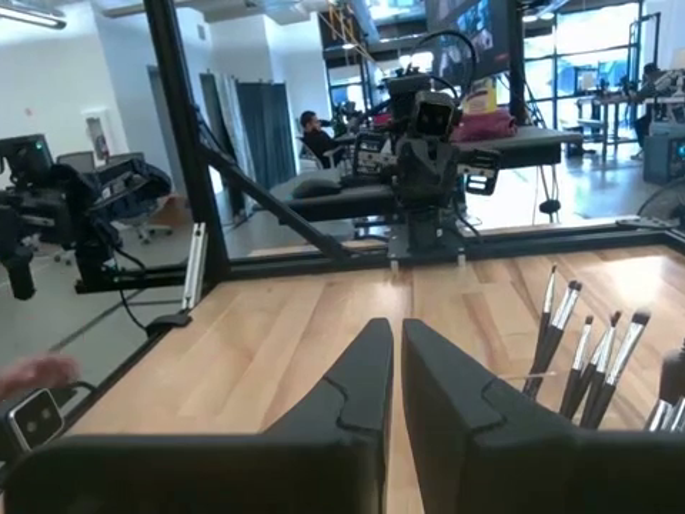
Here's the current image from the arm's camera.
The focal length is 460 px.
viewer distance to pixel column 400, row 327 - 0.6 metres
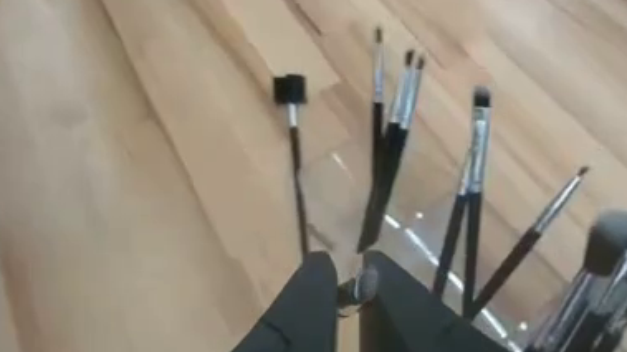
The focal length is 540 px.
viewer distance to pixel column 227, row 53 - 0.4 metres
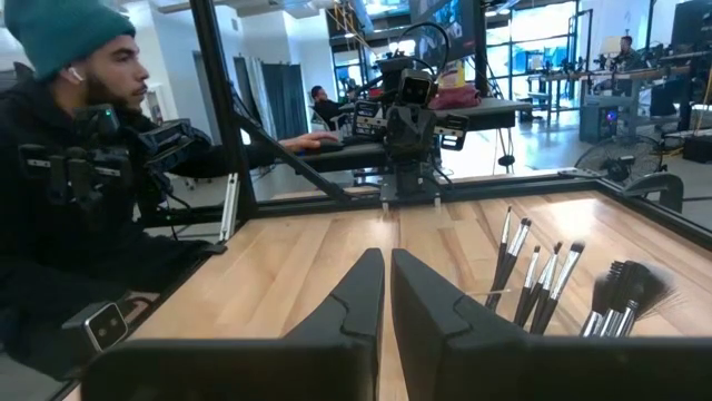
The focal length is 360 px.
viewer distance to pixel column 393, row 184 - 0.8 metres
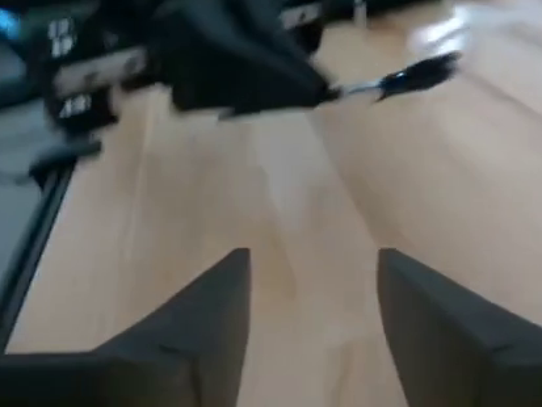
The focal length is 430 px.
viewer distance to pixel column 167, row 205 - 0.3 metres
